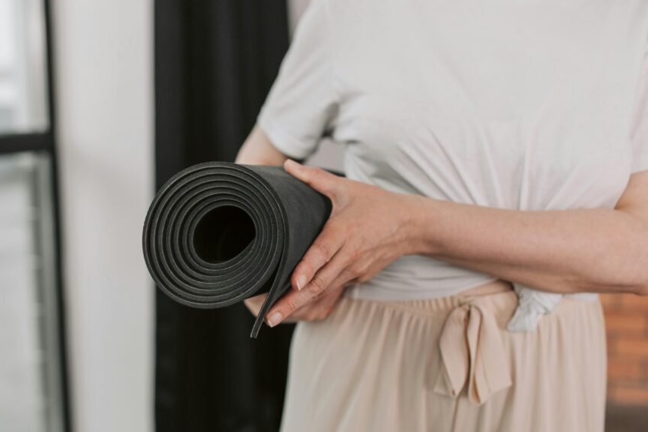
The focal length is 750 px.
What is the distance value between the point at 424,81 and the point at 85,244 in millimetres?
1418

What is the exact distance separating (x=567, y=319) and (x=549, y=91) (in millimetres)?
299

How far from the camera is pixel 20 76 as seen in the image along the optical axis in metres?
2.03

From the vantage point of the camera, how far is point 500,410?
3.21ft

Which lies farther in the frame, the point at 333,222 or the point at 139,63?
the point at 139,63

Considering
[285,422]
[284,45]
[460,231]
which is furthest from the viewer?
[284,45]

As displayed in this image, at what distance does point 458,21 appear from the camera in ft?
3.29

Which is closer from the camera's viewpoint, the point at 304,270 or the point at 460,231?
the point at 304,270

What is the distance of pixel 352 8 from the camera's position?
3.38ft

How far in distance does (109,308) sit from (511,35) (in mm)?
1510

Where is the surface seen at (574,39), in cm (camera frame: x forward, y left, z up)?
(100, -33, 23)

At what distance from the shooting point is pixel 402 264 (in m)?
1.01

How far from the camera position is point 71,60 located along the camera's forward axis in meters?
2.03

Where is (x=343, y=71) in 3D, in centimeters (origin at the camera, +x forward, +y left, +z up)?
(101, -3, 19)

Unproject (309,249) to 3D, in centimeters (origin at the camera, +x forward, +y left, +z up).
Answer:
(75, 1, -3)

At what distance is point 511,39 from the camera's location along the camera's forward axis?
1.00 metres

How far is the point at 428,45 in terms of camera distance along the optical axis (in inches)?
39.1

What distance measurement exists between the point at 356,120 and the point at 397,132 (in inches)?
2.4

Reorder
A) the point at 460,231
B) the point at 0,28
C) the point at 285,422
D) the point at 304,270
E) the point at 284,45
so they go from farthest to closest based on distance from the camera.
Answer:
the point at 284,45, the point at 0,28, the point at 285,422, the point at 460,231, the point at 304,270

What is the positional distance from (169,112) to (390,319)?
1.19 m

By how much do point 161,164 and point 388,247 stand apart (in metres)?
1.27

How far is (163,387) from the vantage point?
2.11 m

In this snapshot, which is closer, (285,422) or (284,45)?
(285,422)
